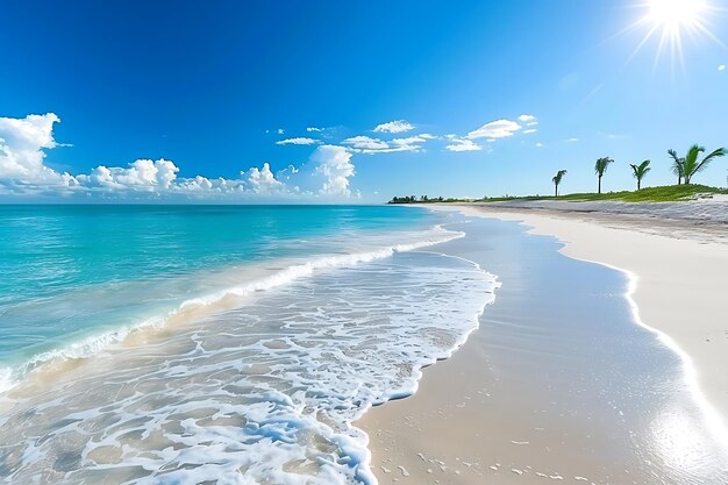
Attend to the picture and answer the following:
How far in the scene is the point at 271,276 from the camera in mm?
11133

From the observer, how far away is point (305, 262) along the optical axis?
13852mm

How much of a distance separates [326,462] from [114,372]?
12.5ft

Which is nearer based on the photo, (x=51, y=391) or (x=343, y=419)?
(x=343, y=419)

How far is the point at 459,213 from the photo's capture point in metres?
65.6

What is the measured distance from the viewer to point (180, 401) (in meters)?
4.18

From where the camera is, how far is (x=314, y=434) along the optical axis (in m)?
3.44

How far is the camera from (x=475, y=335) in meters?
5.86

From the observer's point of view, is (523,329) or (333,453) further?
(523,329)

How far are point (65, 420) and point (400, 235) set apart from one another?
75.5 feet

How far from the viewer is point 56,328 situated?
678 cm

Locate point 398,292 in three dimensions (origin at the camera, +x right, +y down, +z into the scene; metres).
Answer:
(0.89, 1.30, 9.09)

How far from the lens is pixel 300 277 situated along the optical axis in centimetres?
1137

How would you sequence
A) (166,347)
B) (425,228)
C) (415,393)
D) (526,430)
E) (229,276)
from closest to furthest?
(526,430), (415,393), (166,347), (229,276), (425,228)

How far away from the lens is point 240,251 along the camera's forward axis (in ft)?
56.7

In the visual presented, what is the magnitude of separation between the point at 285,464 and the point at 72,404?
3.07 meters

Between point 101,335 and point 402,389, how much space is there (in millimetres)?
5680

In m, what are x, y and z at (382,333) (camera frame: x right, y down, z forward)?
(0.32, 1.61, 6.20)

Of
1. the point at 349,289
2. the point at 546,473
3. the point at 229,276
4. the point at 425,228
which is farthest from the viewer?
the point at 425,228

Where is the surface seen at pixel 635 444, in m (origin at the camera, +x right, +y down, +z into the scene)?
(2.36, 1.76, 3.03)

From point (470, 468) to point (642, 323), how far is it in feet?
16.3

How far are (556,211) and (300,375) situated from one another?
56435 millimetres

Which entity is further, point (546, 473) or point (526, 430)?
point (526, 430)
